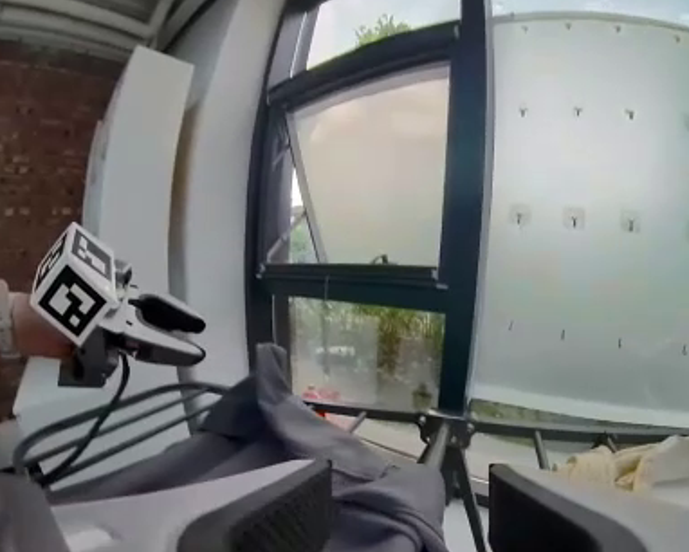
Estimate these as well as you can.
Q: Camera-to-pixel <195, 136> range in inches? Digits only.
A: 39.6
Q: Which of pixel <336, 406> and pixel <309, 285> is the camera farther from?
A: pixel <309, 285>
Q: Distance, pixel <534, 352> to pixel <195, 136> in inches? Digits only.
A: 54.3
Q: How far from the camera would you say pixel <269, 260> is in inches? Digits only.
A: 47.7
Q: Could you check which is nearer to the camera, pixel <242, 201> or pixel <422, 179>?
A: pixel <422, 179>
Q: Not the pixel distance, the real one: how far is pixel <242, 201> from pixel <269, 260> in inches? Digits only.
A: 10.9
